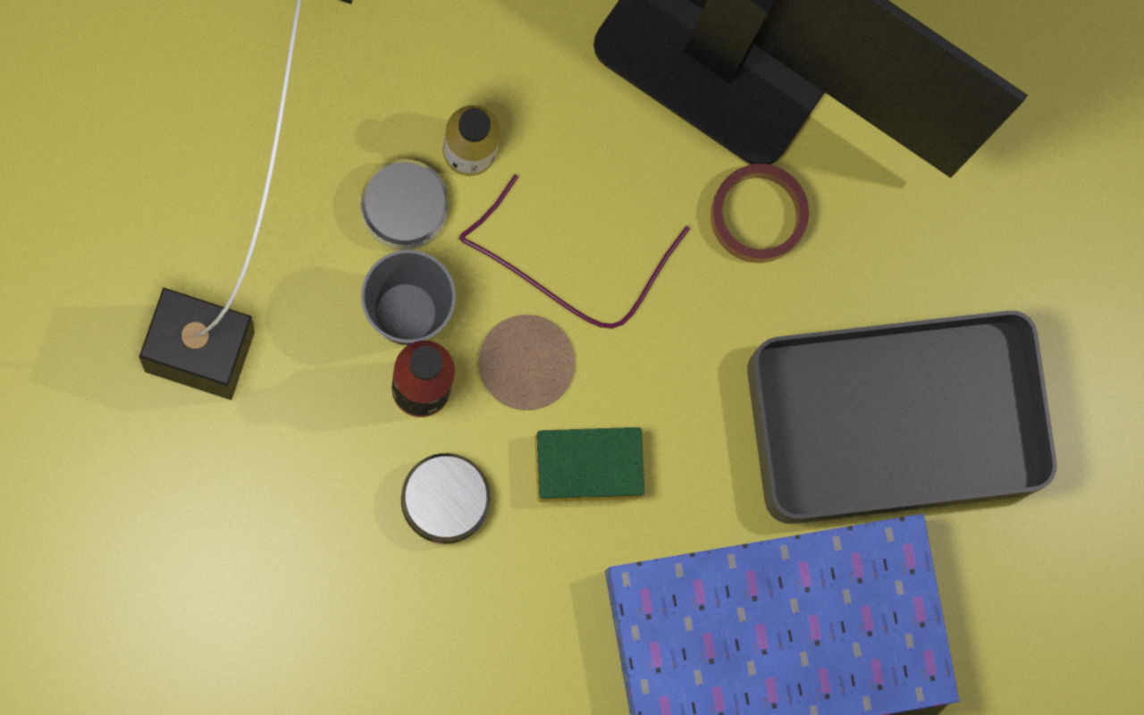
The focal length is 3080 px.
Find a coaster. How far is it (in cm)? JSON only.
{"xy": [526, 362], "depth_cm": 298.5}
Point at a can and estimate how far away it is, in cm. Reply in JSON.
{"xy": [404, 204], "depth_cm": 296.8}
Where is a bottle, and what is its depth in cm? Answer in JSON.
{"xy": [471, 140], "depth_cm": 290.9}
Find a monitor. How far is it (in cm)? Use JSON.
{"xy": [798, 59], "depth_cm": 292.7}
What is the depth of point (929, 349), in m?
3.019
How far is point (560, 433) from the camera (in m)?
2.944
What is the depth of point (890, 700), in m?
2.915
